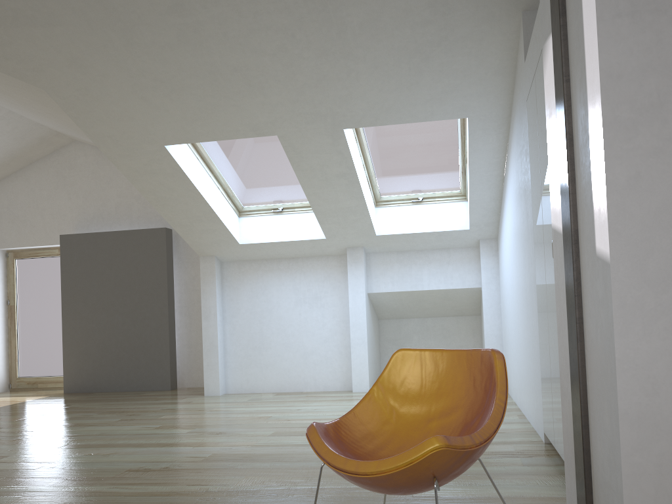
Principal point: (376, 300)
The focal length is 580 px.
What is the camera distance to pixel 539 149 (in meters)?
3.36

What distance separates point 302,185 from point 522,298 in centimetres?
248

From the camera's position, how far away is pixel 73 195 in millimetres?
8594

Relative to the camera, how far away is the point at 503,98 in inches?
181

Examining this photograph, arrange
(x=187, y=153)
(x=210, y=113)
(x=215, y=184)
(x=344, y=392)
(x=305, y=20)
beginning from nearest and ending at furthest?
(x=305, y=20) → (x=210, y=113) → (x=187, y=153) → (x=215, y=184) → (x=344, y=392)

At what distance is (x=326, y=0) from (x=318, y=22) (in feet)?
0.62

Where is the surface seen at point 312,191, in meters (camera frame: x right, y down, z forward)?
(-0.64, -1.09, 5.86)

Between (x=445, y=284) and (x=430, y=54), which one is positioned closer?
(x=430, y=54)

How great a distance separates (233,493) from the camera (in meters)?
2.96

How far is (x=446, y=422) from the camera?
7.55ft

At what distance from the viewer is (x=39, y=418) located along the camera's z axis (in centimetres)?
588

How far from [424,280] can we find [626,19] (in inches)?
222

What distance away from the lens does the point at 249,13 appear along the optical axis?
154 inches

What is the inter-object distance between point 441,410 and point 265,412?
3581 millimetres

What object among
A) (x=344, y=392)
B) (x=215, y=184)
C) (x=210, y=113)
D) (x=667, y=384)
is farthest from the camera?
(x=344, y=392)

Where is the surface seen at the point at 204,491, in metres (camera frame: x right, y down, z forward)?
(-0.89, 0.99, 3.02)

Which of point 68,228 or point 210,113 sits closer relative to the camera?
point 210,113

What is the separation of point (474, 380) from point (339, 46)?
290 cm

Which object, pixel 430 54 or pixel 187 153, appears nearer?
pixel 430 54

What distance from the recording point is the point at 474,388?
2278mm

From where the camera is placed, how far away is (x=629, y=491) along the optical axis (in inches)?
51.1

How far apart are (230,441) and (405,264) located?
134 inches

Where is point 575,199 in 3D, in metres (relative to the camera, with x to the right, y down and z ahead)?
(0.56, -0.29, 1.65)
